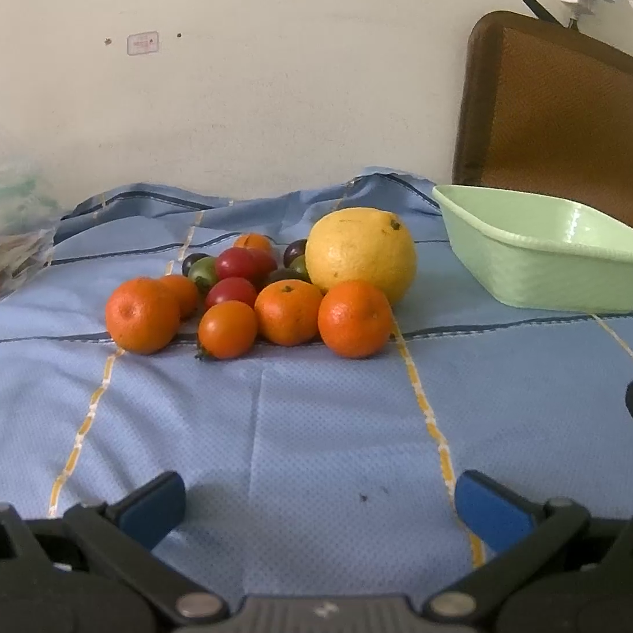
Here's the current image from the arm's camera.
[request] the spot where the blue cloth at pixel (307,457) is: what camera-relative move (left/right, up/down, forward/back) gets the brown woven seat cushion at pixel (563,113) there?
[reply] 29.3 centimeters left, 34.8 centimeters down and 22.7 centimeters back.
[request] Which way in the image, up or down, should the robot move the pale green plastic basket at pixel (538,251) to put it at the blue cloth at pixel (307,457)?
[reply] Down.
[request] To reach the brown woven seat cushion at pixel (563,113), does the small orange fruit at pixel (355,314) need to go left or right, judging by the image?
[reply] Right.
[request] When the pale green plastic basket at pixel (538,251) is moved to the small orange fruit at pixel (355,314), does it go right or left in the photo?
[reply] Left.
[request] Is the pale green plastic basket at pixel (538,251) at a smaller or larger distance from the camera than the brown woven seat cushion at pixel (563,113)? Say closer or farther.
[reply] Closer.
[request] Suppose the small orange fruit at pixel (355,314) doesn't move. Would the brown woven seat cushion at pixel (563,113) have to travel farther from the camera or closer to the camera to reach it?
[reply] Closer.
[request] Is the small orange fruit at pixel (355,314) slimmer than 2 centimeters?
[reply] No.
